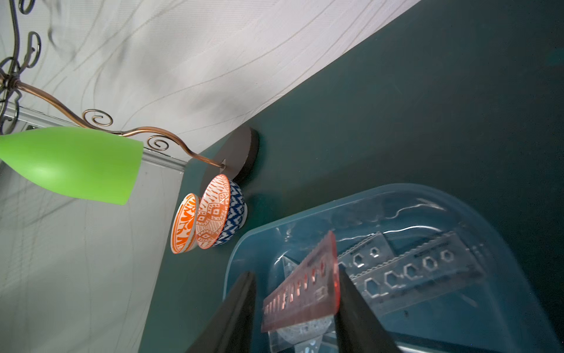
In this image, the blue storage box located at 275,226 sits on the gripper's left.
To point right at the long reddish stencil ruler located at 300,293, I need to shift 4 millimeters to the right and 19 millimeters down.
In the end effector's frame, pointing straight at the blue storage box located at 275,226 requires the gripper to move down.
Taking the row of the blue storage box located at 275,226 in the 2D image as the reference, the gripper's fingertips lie below it.
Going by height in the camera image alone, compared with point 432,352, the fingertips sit higher.
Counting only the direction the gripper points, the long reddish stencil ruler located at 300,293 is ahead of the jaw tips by 10 millimeters.
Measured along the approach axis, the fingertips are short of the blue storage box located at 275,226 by 107 millimeters.
